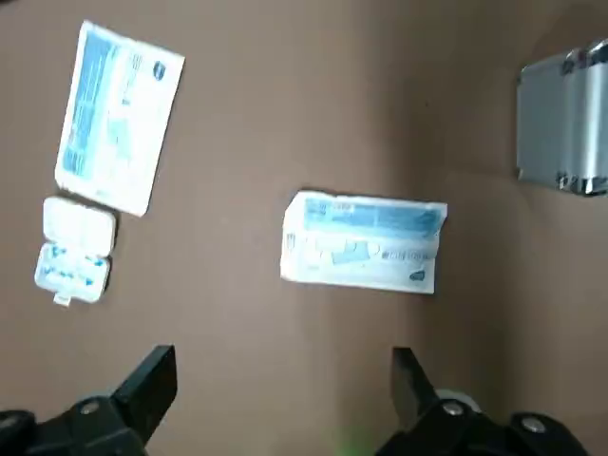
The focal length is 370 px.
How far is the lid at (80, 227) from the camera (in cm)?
58.5
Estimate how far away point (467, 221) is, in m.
0.562
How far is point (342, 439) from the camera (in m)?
0.673
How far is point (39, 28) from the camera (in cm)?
52.3
